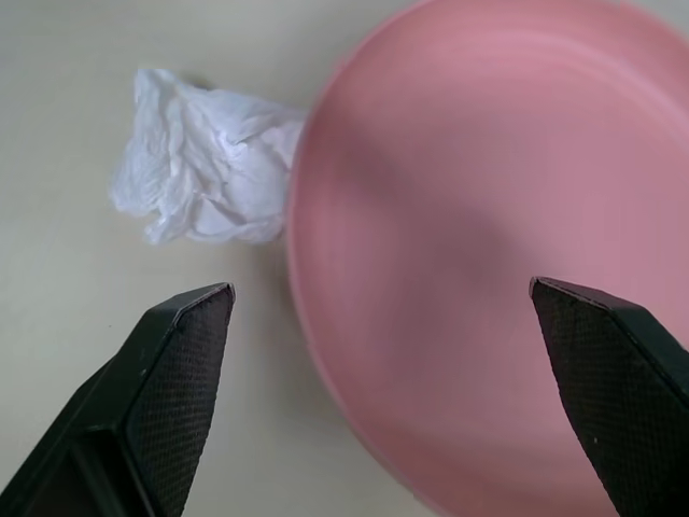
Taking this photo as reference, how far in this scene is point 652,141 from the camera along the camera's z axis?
18.8 cm

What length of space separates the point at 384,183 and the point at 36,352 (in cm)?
12.5

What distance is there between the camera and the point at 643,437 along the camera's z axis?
0.06 m

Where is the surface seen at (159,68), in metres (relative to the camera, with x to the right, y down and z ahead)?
(-0.066, -0.070, 0.155)

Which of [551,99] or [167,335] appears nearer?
[167,335]

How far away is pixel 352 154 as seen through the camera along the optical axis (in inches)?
5.98

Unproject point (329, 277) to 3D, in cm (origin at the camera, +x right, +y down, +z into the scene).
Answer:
(-0.3, 0.6, 14.1)

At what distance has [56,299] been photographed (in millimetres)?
132

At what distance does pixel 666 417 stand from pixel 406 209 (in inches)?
4.15

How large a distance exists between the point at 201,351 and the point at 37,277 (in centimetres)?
8.7

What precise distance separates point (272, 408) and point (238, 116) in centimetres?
9.4

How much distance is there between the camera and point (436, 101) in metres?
0.17

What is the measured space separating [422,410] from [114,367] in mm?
94

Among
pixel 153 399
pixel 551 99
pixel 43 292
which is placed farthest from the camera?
pixel 551 99

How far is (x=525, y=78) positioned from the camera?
180mm

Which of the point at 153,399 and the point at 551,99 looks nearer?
the point at 153,399

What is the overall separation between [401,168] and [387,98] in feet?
0.09

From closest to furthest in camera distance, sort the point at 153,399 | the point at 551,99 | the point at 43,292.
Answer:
the point at 153,399 < the point at 43,292 < the point at 551,99

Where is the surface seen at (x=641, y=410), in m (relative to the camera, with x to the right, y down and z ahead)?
(0.046, 0.023, 0.064)

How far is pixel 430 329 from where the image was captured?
14.2 cm

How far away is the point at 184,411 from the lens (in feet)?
0.24

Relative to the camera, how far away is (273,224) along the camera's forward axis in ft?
0.48

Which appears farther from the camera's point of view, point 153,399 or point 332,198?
point 332,198
